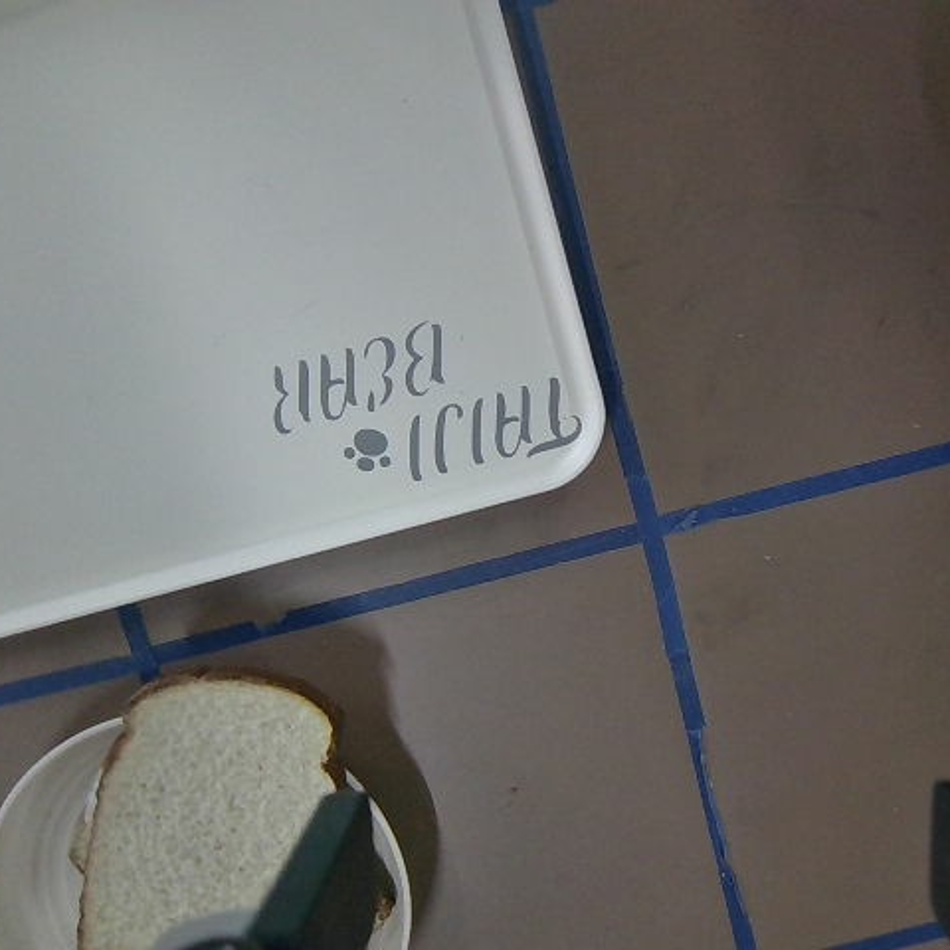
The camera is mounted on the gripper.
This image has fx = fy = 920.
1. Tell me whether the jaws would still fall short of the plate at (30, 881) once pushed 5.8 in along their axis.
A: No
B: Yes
B
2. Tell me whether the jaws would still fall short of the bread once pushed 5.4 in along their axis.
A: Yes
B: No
A
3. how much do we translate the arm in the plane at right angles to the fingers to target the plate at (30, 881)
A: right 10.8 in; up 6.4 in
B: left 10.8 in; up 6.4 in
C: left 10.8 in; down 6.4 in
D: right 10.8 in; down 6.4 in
C
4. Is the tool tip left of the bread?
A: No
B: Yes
A
